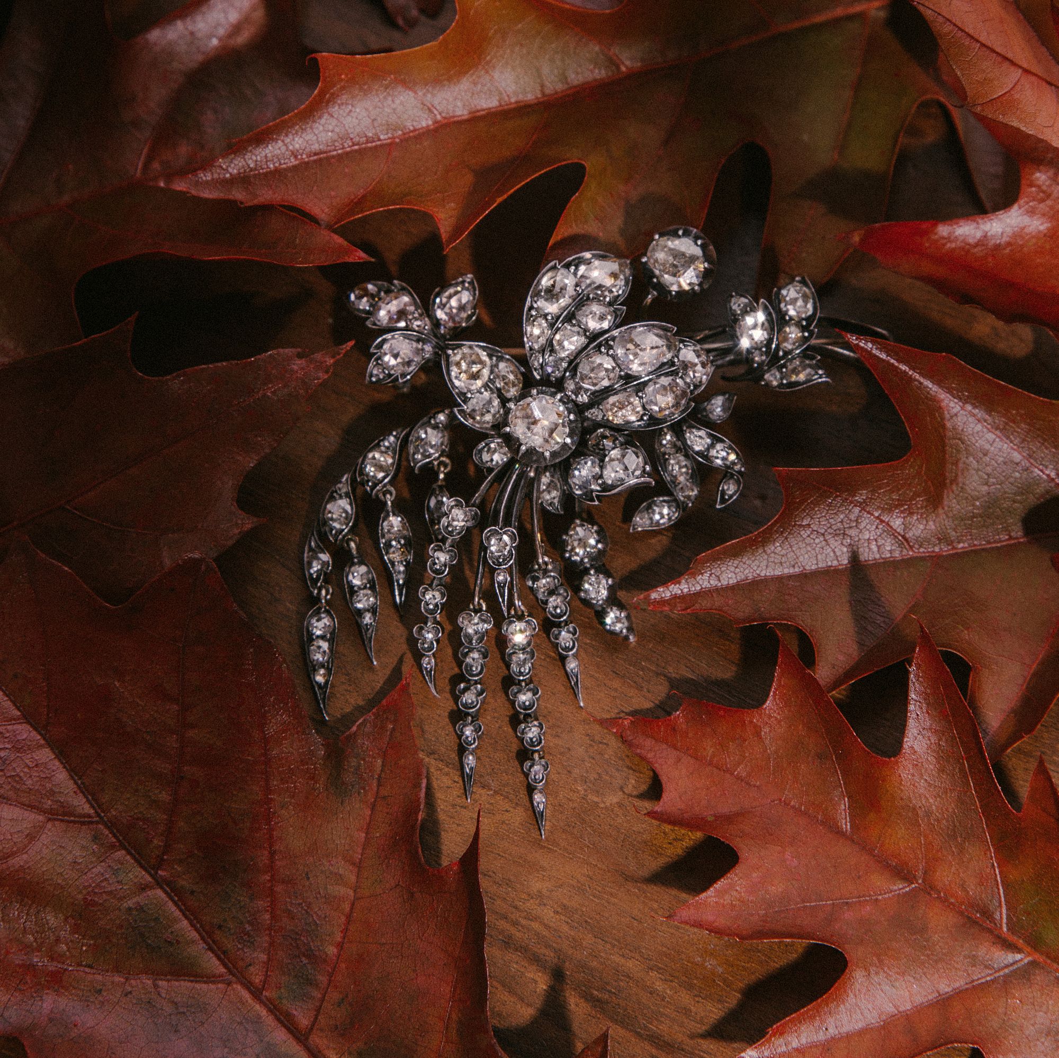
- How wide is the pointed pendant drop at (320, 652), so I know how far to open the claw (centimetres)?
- 0.4 cm.
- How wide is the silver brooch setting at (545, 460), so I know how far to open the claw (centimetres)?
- 6.0 cm.
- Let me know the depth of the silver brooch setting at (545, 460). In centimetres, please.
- 17.8 cm.
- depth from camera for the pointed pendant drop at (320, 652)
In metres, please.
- 0.178 m.
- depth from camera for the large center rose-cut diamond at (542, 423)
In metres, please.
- 0.174 m.
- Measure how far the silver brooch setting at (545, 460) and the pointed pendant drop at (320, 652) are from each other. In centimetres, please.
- 4.2 cm.
